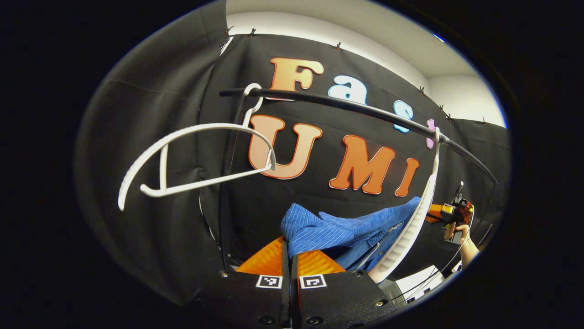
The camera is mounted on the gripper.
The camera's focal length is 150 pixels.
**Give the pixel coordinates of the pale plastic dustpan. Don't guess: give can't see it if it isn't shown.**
can't see it

